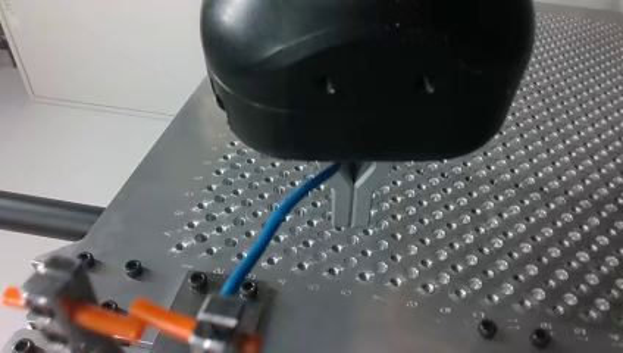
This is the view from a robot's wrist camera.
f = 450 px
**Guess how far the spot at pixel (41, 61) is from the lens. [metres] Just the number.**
1.547

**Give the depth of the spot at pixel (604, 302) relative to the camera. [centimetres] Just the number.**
28.5

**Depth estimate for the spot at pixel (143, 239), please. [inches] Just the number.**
11.6

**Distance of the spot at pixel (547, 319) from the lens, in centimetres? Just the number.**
27.1

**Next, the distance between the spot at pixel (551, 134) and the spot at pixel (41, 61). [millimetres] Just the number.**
1659

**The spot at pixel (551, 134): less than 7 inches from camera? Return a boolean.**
False

